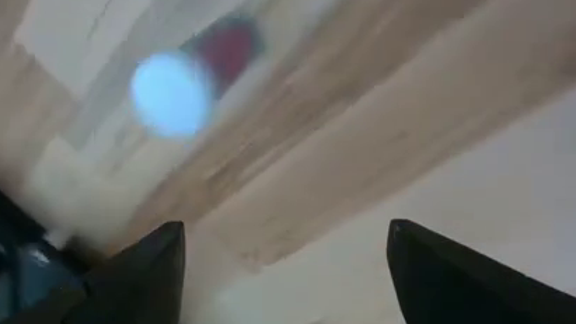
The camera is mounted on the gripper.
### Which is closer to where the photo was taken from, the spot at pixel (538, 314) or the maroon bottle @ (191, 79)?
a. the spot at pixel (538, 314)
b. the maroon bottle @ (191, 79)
a

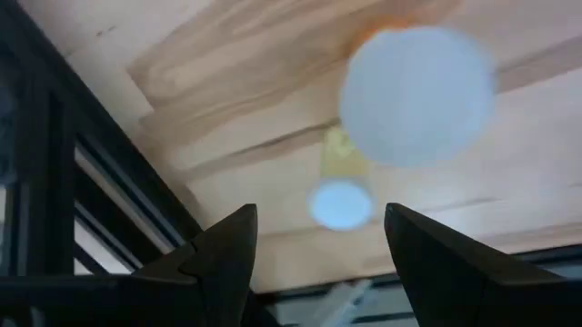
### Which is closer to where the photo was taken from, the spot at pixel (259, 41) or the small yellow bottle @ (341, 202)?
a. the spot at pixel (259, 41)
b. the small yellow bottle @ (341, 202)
b

